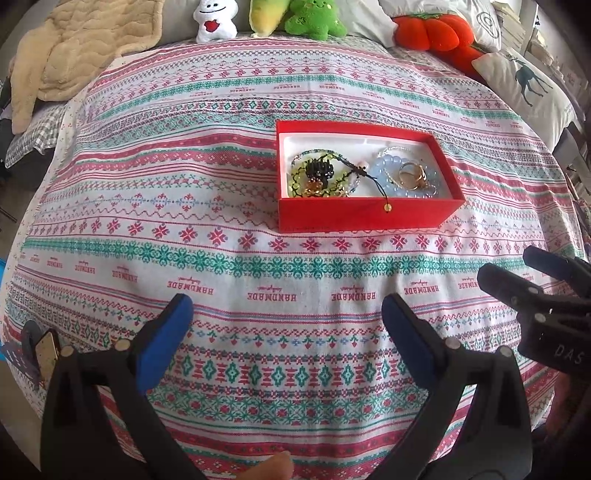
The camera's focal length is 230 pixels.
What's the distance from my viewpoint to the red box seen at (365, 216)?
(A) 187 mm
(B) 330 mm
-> (A)
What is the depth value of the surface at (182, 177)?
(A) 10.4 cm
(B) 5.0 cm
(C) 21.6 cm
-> (C)
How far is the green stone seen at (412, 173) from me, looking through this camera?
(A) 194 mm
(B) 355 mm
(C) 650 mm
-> (A)
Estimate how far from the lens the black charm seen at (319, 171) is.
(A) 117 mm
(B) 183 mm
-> (B)
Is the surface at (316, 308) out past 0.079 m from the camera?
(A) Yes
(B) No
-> (A)
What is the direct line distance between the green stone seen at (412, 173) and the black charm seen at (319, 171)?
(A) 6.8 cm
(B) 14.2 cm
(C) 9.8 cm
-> (C)
